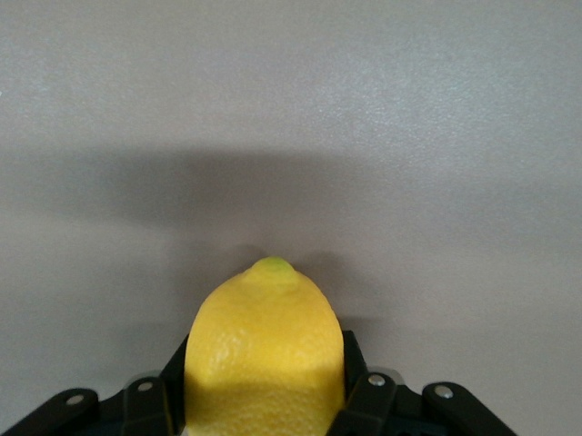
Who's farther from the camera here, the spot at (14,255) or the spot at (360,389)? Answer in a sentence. For the spot at (14,255) versus the spot at (360,389), the deeper object is the spot at (14,255).
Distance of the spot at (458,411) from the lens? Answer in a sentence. Looking through the camera, the spot at (458,411) is about 0.10 meters away.
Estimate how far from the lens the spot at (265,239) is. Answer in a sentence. The spot at (265,239) lies at roughly 0.15 meters from the camera.
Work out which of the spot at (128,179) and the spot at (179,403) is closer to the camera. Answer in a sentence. Between the spot at (128,179) and the spot at (179,403), the one closer to the camera is the spot at (179,403).
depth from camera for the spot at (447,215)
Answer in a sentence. Relative to the camera, the spot at (447,215) sits at a depth of 0.15 meters.
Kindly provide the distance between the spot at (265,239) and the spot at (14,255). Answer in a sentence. Taking depth into account, the spot at (265,239) and the spot at (14,255) are 0.12 meters apart.
